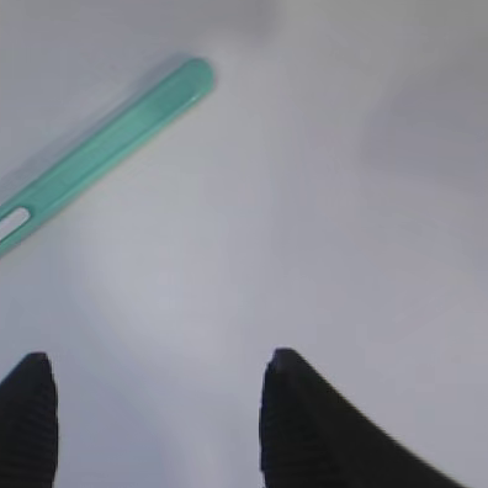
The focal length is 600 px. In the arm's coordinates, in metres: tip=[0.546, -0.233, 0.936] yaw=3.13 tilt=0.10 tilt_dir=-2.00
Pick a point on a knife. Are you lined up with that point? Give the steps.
Knife: at (88, 157)
Going straight down, the gripper lands at: (135, 190)
Offset right in the image ~ -0.019 m
Offset up in the image ~ 0.016 m
Image right, in the arm's axes = (cos(yaw), sin(yaw)) = (cos(3.13), sin(3.13)) = (-1.000, 0.012)
Image up, in the arm's axes = (-sin(yaw), cos(yaw)) = (-0.012, -1.000)
Move = offset right * image right + offset up * image up = -0.019 * (-1.000, 0.012) + 0.016 * (-0.012, -1.000) = (0.019, -0.016) m
New position = tip + move = (0.546, -0.233) + (0.019, -0.016) = (0.565, -0.249) m
Distance to move = sqrt(0.019**2 + (-0.016)**2) = 0.025 m
Lined up (within 0.02 m)? 0.025 >= 0.02, so no
